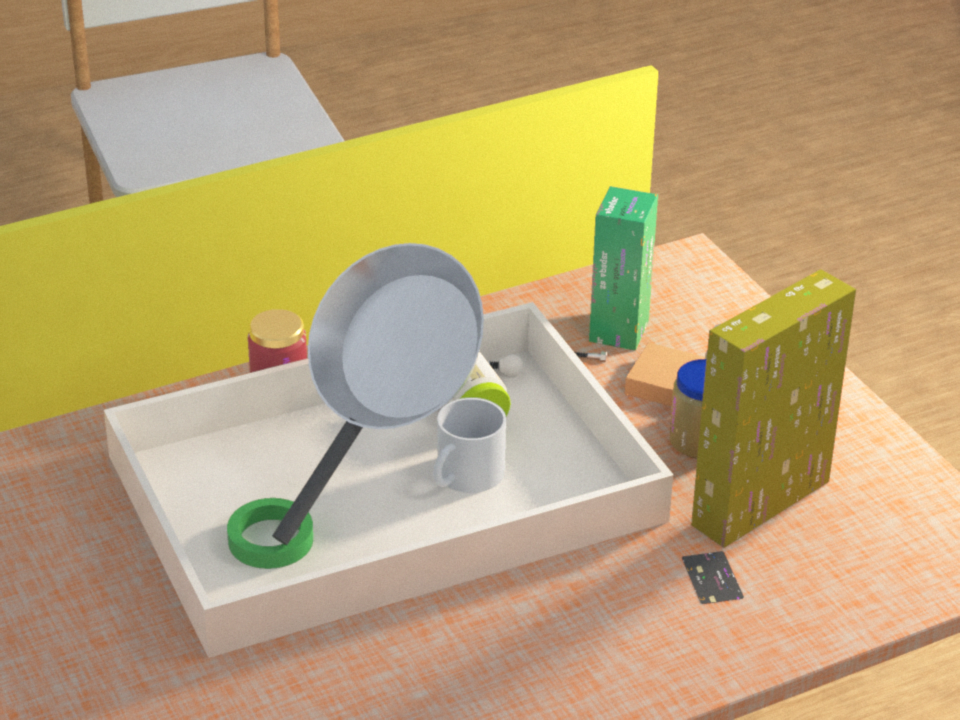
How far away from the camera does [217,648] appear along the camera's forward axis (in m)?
2.484

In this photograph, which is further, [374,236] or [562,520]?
[374,236]

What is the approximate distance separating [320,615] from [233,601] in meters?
0.120

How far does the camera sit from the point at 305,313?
316.8 centimetres

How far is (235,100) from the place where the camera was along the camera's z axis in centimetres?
413.0

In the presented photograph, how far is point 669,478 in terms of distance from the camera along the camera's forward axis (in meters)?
2.644

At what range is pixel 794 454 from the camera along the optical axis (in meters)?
2.659

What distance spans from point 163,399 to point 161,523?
0.241 metres

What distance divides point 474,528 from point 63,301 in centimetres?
74.4

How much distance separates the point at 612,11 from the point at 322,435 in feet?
9.323

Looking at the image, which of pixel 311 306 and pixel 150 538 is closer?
pixel 150 538

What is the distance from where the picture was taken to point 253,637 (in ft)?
8.196

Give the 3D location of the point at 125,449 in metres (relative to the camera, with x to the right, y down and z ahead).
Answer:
(-0.437, 0.110, 2.670)

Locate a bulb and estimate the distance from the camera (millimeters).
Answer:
(508, 365), 2901 millimeters

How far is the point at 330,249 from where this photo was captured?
10.253 ft

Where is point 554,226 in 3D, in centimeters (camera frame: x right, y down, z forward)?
(11.4, -20.4, 330.3)

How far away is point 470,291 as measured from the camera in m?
2.641

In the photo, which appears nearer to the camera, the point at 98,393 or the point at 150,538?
the point at 150,538
